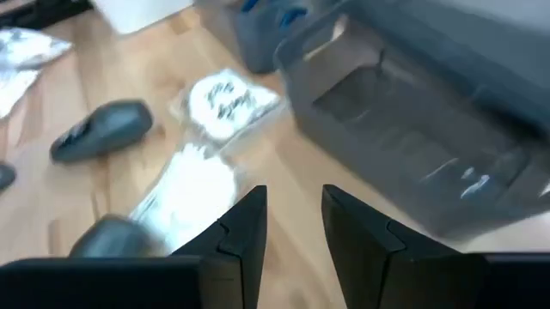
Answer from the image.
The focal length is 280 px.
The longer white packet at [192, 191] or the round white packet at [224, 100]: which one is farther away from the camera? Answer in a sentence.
As for the longer white packet at [192, 191] and the round white packet at [224, 100], the farther away is the round white packet.
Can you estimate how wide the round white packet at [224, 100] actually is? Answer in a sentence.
The physical width of the round white packet at [224, 100] comes out to 7.4 centimetres.
